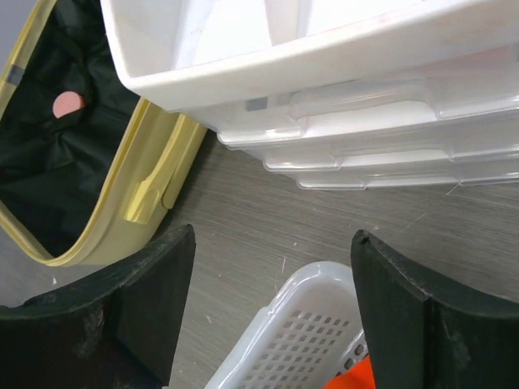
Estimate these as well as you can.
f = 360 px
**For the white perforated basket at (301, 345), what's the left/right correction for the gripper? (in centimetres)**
2.1 centimetres right

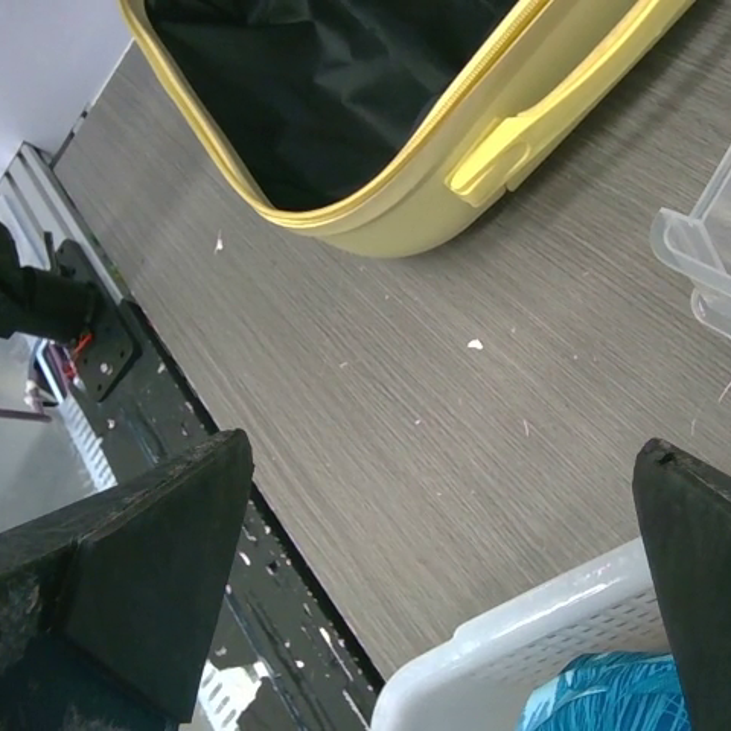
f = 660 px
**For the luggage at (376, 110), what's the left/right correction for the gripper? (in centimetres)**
5.1 centimetres left

